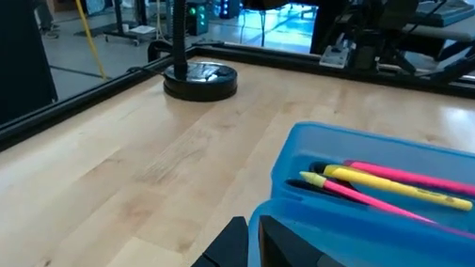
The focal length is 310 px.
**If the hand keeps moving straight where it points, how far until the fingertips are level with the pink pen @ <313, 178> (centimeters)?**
17.8cm

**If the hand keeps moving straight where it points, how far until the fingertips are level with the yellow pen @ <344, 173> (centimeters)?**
18.3cm

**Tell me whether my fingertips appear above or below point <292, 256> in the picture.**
Above

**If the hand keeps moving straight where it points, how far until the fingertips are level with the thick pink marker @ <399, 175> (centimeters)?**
19.6cm

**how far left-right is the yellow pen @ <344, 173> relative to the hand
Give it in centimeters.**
Right 11.0cm

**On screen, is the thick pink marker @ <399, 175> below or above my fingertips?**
Above

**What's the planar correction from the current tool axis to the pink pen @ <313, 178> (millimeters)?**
Right 79mm, then down 50mm

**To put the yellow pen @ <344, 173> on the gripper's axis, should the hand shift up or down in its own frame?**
Down

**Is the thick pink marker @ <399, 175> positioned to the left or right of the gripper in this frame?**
Right

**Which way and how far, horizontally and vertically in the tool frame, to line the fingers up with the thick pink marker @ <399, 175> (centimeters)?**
Right 17.3cm, then down 5.3cm

